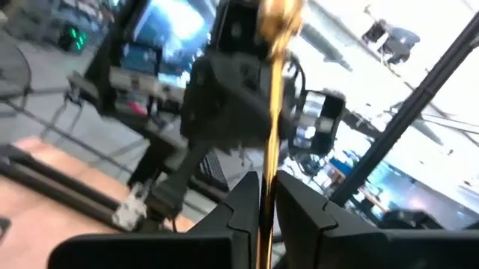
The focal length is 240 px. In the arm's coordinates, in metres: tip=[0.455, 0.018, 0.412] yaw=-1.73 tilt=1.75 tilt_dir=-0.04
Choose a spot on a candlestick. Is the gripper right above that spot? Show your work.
Candlestick: at (273, 135)
Where the gripper would land: (263, 179)
Gap right in the picture ~ -0.007 m, ignoring height (the point only appears right of the landing spot because of the viewpoint)
Gap up in the picture ~ 0.004 m
Picture right, in the arm's axes = (cos(yaw), sin(yaw)) = (cos(-1.73), sin(-1.73)) = (-0.159, -0.987)
Picture up, in the arm's axes = (-sin(yaw), cos(yaw)) = (0.987, -0.159)
Move = gap right * picture right + gap up * picture up = -0.007 * (-0.159, -0.987) + 0.004 * (0.987, -0.159) = (0.005, 0.006) m
Goal = tip + move = (0.455, 0.018) + (0.005, 0.006) = (0.460, 0.024) m
Distance to move = sqrt(0.005**2 + 0.006**2) = 0.008 m
Lined up (within 0.02 m)? 0.008 < 0.02, so yes
